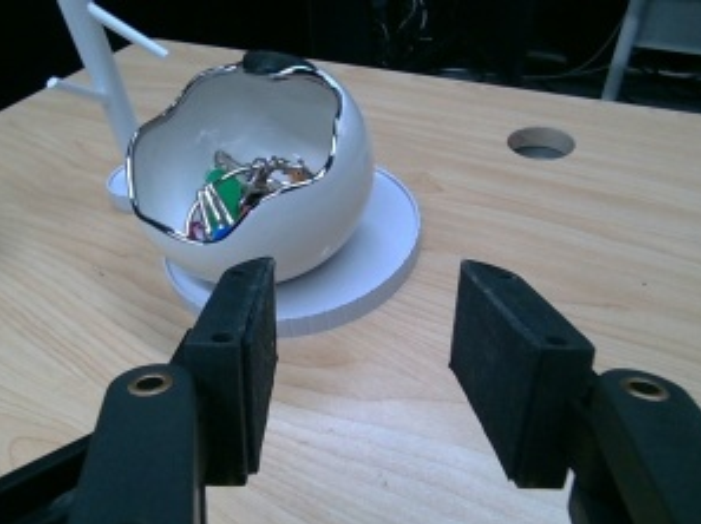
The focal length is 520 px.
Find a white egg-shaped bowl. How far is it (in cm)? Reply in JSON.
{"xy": [260, 107], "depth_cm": 32.5}
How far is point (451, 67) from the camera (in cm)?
197.5
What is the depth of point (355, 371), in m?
0.27
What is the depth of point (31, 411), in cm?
27.2
